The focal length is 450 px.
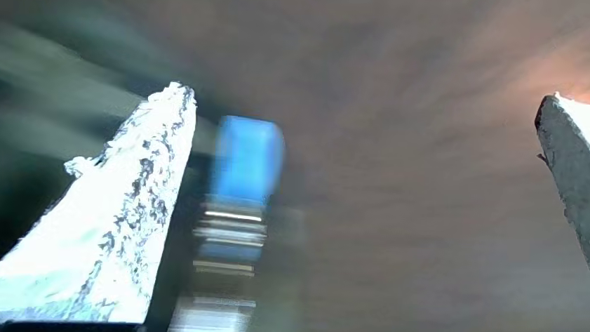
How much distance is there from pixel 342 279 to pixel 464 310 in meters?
0.168

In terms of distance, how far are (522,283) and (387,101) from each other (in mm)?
309

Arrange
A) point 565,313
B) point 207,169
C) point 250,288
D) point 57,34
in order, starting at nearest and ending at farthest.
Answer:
point 57,34 < point 207,169 < point 250,288 < point 565,313

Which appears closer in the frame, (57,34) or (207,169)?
(57,34)

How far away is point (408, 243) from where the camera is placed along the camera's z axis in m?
0.423

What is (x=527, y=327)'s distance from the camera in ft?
1.834

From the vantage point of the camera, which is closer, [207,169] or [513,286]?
[207,169]

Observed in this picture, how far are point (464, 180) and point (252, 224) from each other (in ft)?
0.595

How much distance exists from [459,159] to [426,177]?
3.0cm

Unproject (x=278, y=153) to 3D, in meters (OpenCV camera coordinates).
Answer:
(-0.012, -0.010, 0.339)

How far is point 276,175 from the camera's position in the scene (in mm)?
354

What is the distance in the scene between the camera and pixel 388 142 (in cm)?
33.8

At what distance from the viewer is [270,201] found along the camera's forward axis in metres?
0.373

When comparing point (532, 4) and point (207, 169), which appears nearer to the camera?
point (532, 4)

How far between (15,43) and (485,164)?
33.9 centimetres

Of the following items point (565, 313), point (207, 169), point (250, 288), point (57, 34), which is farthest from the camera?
point (565, 313)

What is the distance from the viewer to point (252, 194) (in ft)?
1.195

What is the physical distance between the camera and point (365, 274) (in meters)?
0.450

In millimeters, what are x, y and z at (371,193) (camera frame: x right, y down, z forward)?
(64, 22, 373)

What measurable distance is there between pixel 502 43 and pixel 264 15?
15.9cm

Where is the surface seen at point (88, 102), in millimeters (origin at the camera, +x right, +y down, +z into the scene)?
(-131, -41, 297)

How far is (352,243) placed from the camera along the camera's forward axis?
16.37 inches

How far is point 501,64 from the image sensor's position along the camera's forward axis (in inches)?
11.74
